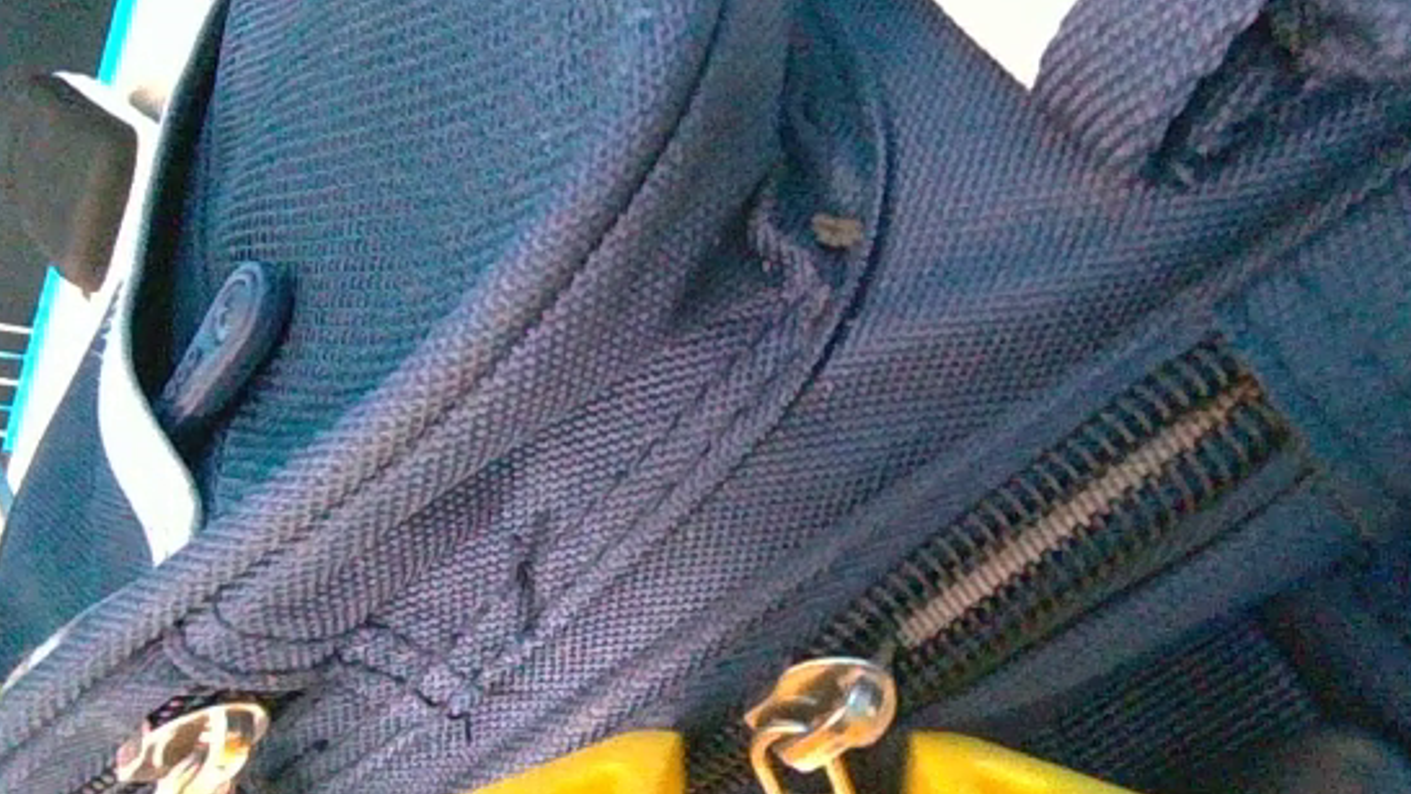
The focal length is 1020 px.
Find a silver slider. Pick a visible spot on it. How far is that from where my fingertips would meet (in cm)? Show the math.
Where the fingertips would meet: pixel (791, 782), depth ≈ 9.3 cm
Silver slider: pixel (817, 712), depth ≈ 8.6 cm
Ahead = object depth - fingertip depth = 8.6 - 9.3 = -0.7 cm
Right of the fingertips ≈ 0.2 cm
Down from the fingertips ≈ -0.9 cm
Total distance = √(ahead² + right² + down²) = √((-0.7)² + 0.2² + (-0.9)²) = 1.2 cm
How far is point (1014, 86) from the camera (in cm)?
8.2
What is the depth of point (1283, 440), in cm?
7.5
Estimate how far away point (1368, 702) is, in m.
0.083
